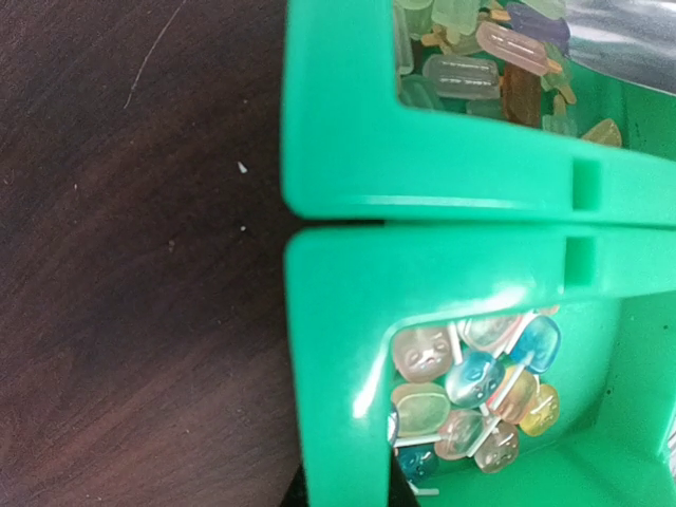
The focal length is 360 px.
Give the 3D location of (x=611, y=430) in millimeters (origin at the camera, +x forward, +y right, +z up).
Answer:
(135, 136, -85)

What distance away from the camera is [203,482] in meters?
0.147

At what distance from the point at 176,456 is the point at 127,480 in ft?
0.142

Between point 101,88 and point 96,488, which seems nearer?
point 101,88

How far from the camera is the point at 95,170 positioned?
0.367ft

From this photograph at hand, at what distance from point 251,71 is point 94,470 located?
0.701 feet

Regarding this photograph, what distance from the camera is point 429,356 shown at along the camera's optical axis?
11.4cm

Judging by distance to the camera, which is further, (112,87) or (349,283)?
(112,87)

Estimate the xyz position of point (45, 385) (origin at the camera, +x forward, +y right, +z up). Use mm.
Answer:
(127, -151, -60)

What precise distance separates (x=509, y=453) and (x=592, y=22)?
19.6cm

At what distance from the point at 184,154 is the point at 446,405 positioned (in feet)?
0.431

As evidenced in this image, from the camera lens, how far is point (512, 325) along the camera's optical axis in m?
0.118

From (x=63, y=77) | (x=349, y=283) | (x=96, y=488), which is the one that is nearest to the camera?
(x=349, y=283)

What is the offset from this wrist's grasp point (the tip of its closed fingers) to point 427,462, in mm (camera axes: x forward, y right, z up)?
(30, 31, -25)

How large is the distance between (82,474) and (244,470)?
0.105 metres

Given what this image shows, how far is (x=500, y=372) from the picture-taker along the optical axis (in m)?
0.121

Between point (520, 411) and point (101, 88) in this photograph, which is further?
point (520, 411)

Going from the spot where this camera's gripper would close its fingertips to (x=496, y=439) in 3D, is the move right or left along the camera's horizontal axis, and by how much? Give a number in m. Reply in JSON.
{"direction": "right", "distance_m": 0.062}

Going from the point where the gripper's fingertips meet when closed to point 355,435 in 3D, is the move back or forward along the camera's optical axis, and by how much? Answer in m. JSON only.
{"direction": "back", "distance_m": 0.040}

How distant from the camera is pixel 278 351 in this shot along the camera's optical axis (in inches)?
5.32

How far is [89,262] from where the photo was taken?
0.119 m

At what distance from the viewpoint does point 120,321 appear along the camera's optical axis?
4.94 inches

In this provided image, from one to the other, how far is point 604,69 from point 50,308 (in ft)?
0.890

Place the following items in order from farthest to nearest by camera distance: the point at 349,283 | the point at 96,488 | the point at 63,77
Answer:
the point at 96,488, the point at 63,77, the point at 349,283

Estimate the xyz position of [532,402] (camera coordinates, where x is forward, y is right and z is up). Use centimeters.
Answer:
(12.9, 7.9, -5.9)

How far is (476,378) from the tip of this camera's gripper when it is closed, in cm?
5.4

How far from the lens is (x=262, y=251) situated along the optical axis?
0.414ft
